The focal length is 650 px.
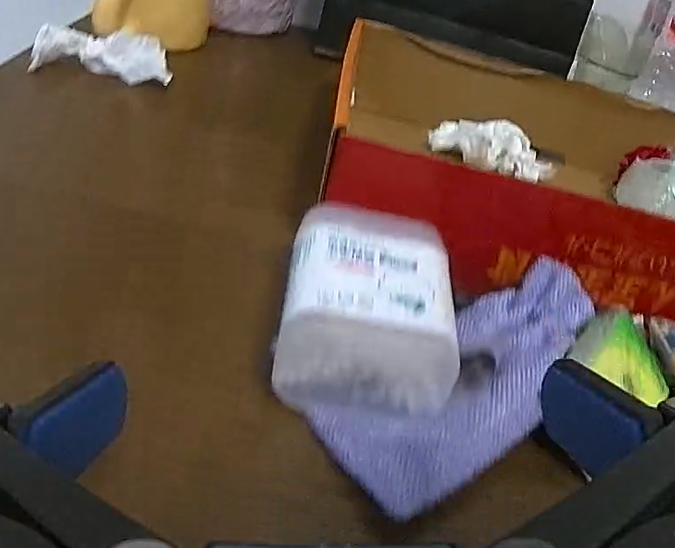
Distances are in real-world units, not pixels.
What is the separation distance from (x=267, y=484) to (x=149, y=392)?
5.7cm

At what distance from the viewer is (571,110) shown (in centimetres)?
49.3

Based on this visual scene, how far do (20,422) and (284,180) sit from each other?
0.302 meters

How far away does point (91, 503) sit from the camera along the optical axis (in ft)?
0.233

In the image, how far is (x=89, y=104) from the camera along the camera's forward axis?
419 millimetres

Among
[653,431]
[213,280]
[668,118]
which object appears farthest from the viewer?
[668,118]

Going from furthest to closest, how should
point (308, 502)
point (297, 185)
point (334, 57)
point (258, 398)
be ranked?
1. point (334, 57)
2. point (297, 185)
3. point (258, 398)
4. point (308, 502)

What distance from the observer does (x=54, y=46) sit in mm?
447

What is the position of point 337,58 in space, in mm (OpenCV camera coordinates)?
(0, -208, 611)

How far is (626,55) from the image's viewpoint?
682 mm

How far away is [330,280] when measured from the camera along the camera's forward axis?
235 mm

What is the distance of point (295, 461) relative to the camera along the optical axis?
0.224 meters

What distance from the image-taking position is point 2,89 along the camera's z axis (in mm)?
411

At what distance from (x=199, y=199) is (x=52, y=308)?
11.9cm

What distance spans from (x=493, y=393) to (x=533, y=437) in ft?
0.108

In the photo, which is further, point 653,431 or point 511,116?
point 511,116

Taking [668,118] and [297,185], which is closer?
[297,185]

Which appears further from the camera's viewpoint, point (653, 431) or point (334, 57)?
point (334, 57)

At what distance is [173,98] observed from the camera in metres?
0.455

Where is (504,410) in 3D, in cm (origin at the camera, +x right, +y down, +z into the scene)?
(6.1, 5.1, 23.4)

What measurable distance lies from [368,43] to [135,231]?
0.839 feet

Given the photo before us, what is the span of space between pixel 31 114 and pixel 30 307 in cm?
19.4

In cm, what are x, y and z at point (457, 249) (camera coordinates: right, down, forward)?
(5.8, -1.1, 31.1)
